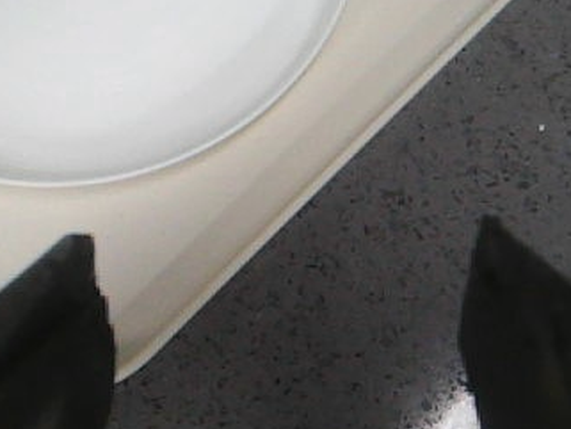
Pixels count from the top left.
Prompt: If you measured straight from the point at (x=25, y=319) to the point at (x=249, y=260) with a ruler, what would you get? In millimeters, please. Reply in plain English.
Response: The segment joining the point at (x=25, y=319) and the point at (x=249, y=260) has a length of 182 millimeters.

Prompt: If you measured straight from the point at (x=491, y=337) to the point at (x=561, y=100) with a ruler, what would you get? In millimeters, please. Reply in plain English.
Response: The segment joining the point at (x=491, y=337) and the point at (x=561, y=100) has a length of 190 millimeters.

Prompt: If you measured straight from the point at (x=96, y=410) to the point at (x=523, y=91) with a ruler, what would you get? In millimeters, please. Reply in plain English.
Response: The segment joining the point at (x=96, y=410) and the point at (x=523, y=91) has a length of 207 millimeters.

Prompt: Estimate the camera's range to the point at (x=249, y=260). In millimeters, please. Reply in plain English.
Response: The point at (x=249, y=260) sits 270 millimeters from the camera.

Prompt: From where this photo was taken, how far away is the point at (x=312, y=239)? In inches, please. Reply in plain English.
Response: The point at (x=312, y=239) sits 10.7 inches from the camera.

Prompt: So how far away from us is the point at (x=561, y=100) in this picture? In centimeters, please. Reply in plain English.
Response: From where the picture was taken, the point at (x=561, y=100) is about 27.9 centimeters away.

